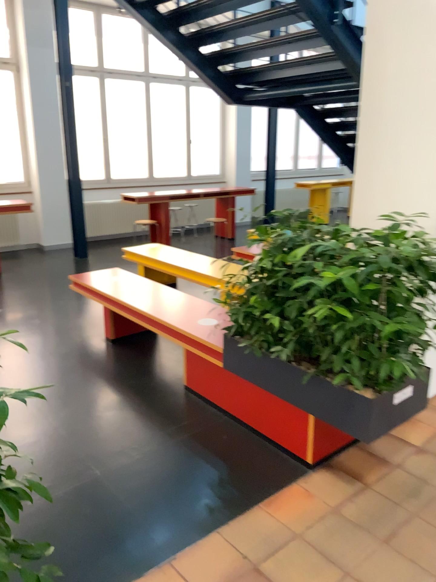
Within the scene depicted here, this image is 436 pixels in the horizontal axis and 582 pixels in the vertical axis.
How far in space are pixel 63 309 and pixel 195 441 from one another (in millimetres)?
2650

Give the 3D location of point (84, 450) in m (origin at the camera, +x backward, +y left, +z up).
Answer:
(-2.63, 0.72, -0.89)

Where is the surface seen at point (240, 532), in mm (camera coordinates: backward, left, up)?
(-2064, -100, -1047)

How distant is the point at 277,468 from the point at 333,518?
1.34ft

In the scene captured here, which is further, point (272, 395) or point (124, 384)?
point (124, 384)

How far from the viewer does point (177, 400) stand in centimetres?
316

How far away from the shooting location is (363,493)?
2.31 m

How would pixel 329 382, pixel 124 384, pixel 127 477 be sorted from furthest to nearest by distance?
pixel 124 384 → pixel 127 477 → pixel 329 382

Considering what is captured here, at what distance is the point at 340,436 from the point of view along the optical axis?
2.65m

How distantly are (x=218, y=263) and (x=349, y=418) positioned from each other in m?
2.93

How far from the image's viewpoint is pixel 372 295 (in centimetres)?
211

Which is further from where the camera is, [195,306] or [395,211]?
[195,306]

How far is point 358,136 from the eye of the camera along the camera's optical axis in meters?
3.03

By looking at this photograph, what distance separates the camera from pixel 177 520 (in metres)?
2.13

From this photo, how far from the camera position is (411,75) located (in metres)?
2.73

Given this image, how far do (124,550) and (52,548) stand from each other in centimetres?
29

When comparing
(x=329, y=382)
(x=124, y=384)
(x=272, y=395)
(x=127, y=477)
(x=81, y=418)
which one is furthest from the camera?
(x=124, y=384)

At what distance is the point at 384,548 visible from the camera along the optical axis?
1.99 meters

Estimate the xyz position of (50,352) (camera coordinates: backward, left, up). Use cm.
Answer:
(-385, 132, -54)

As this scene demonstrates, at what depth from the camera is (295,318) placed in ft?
7.86

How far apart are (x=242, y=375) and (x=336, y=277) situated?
0.94 m

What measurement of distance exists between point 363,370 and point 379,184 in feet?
4.48

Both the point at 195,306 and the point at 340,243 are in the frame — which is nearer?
the point at 340,243
